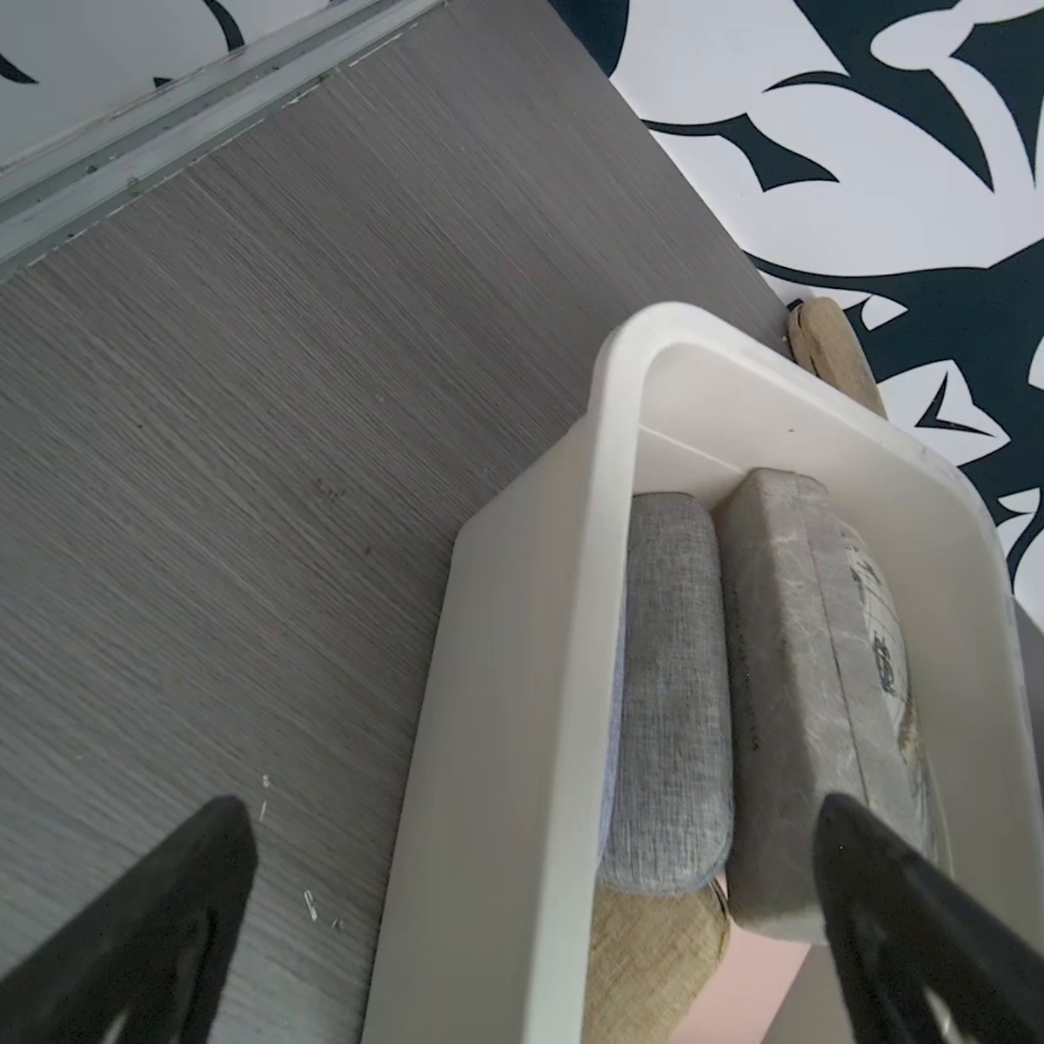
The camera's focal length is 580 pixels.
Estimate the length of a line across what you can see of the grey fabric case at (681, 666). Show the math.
True span: about 14.7 cm
Edge pixels: (662, 895), (696, 501)
Apparent span = sqrt((696 - 662)^2 + (895 - 501)^2) = 395 px
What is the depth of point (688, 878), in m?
0.188
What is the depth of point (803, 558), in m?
0.226
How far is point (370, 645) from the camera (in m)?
0.285
